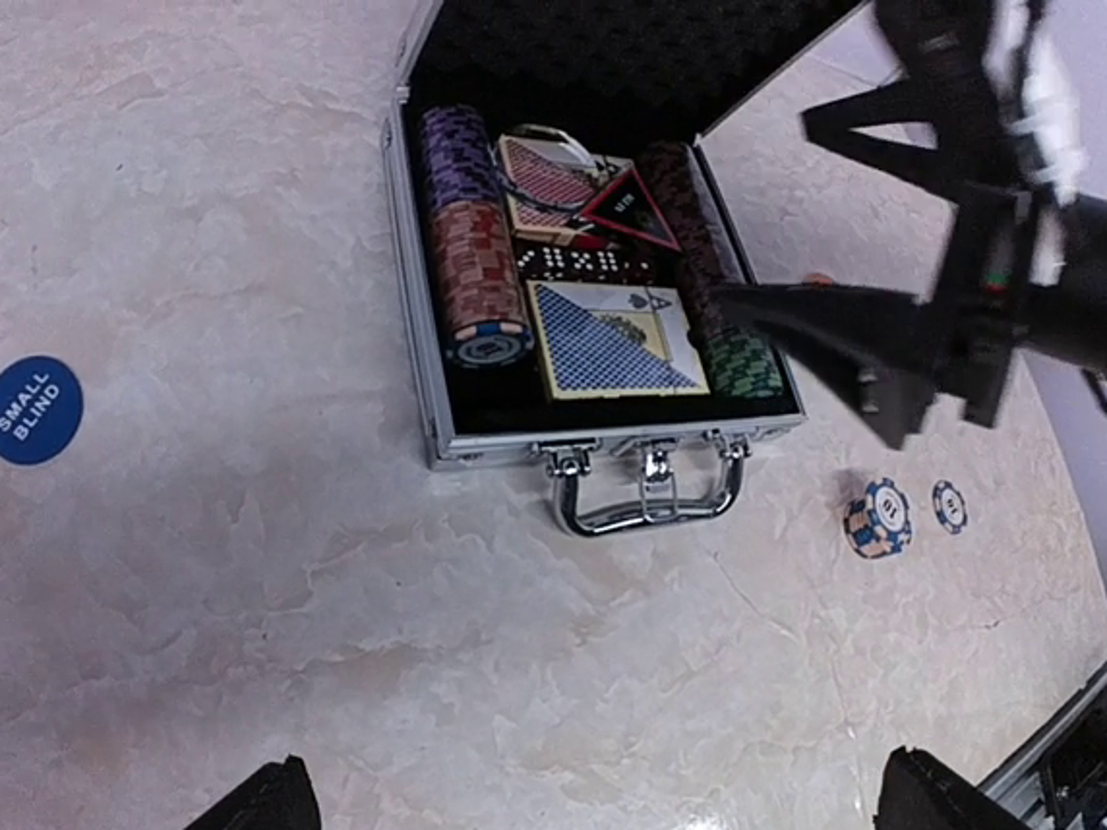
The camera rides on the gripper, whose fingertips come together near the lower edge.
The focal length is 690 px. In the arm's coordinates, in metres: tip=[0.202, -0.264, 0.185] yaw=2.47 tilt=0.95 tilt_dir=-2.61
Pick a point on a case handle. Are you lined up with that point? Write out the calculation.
Case handle: at (658, 507)
Going straight down, the gripper lands at: (388, 761)
Gap right in the image ≈ 0.120 m
Gap up in the image ≈ 0.118 m
Image right, in the arm's axes = (cos(yaw), sin(yaw)) = (cos(2.47), sin(2.47)) = (-0.783, 0.622)
Image up, in the arm's axes = (-sin(yaw), cos(yaw)) = (-0.622, -0.783)
Move = gap right × image right + gap up × image up = 0.120 × (-0.783, 0.622) + 0.118 × (-0.622, -0.783) = (-0.167, -0.018) m
Goal = tip + move = (0.202, -0.264) + (-0.167, -0.018) = (0.035, -0.282) m
Distance to move = √((-0.167)² + (-0.018)²) = 0.168 m
Lined up (within 0.02 m)? 0.168 ≥ 0.02, so no
